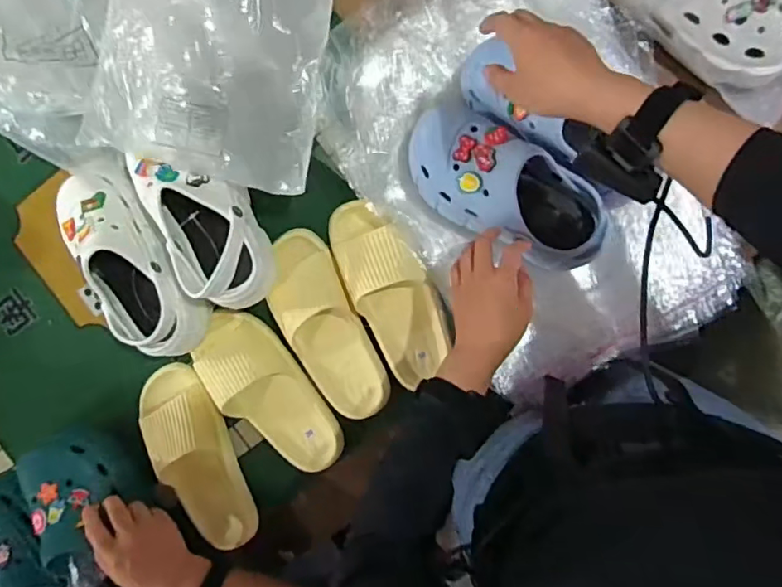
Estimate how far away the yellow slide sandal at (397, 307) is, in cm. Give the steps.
Edge pixels: (341, 205), (437, 371)
Real size: about 23.9 cm
Size in the image = sqrt((437 - 341)^2 + (371 - 205)^2) = 192 px
Focal length: about 540 px
Depth = focal length * real size / size in the image = 540 * 23.9 / 192 = 67.2 cm
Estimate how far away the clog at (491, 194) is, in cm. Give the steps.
Edge pixels: (410, 135), (600, 247)
Real size: about 24.4 cm
Size in the image = sqrt((600 - 410)^2 + (247 - 135)^2) = 221 px
Depth = focal length * real size / size in the image = 540 * 24.4 / 221 = 59.6 cm
